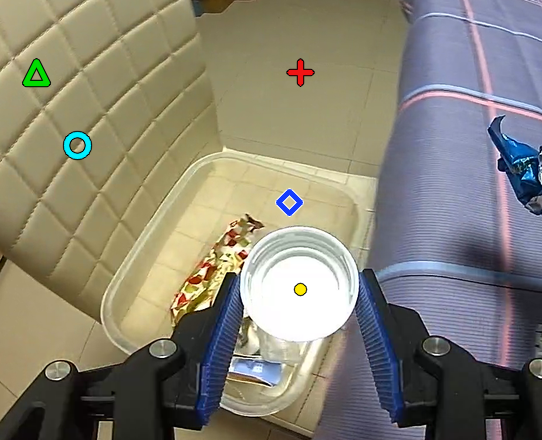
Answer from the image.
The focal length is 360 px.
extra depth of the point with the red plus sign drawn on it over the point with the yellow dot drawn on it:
1395mm.
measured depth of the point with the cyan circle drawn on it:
347mm.
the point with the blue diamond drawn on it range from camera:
473mm.
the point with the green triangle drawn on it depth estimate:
270mm.
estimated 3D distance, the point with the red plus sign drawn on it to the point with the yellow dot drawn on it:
1559mm.
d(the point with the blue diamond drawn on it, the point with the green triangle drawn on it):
342mm.
